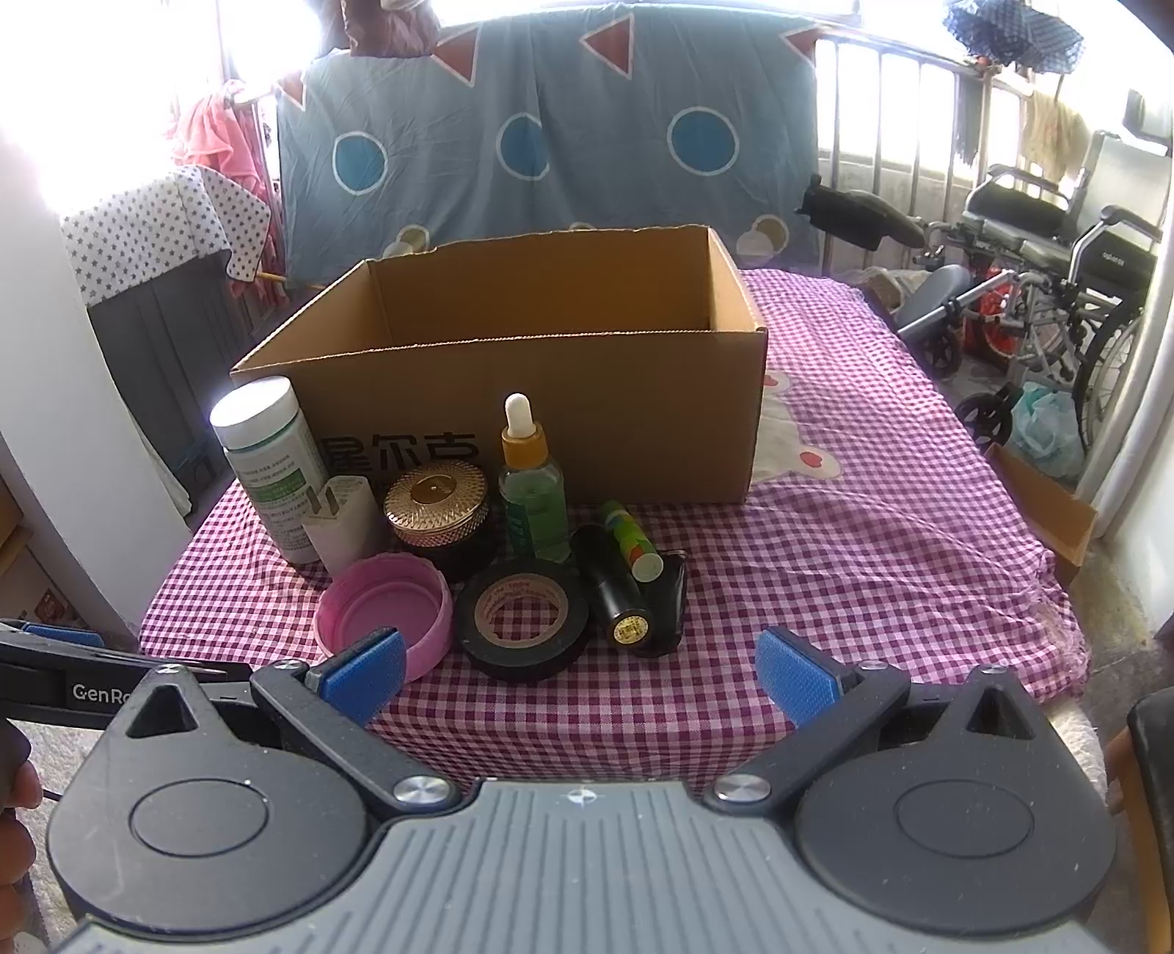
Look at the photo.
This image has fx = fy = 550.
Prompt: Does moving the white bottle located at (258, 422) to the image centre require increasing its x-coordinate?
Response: Yes.

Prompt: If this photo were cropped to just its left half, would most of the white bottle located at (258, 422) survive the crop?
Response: Yes.

